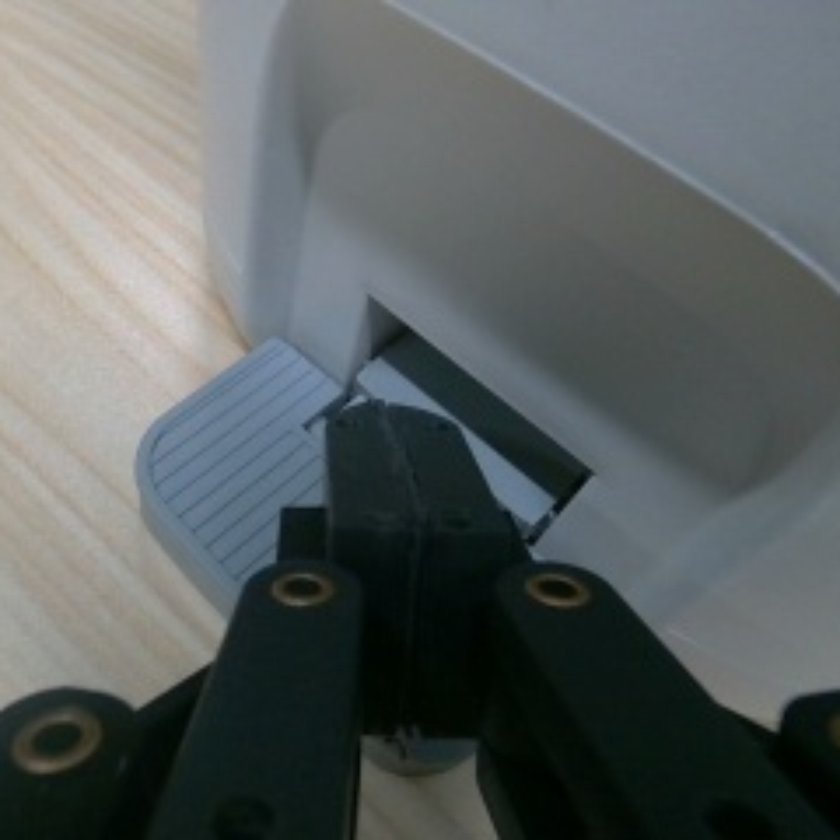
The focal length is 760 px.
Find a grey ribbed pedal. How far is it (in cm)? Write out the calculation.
Location: (229, 453)
Edges: (166, 548), (316, 372)
Span in the image = sqrt((316 - 166)^2 + (548 - 372)^2) = 231 px
Physical span: about 3.7 cm
Depth = focal length * physical span / span in the image = 760 * 3.7 / 231 = 12.2 cm
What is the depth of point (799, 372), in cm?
6.5
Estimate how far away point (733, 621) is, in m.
0.091
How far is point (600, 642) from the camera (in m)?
0.063
